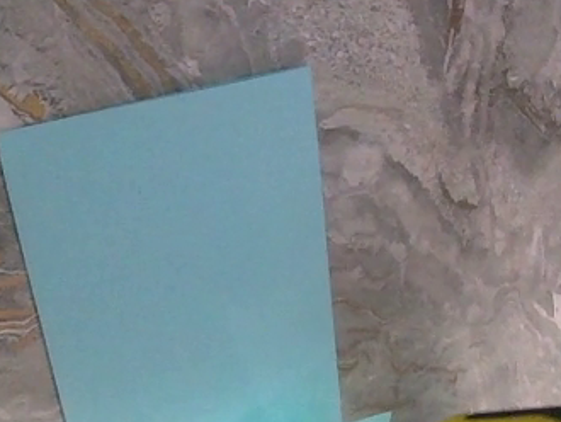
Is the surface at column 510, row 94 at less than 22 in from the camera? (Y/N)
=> Y
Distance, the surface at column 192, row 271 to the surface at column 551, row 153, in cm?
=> Just about 26 cm.
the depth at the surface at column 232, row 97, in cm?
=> Approximately 18 cm.
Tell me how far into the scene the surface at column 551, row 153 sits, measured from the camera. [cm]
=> 37 cm or so.
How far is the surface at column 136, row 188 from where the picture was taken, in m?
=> Somewhere near 0.16 m.
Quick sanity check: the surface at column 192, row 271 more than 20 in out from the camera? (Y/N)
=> N
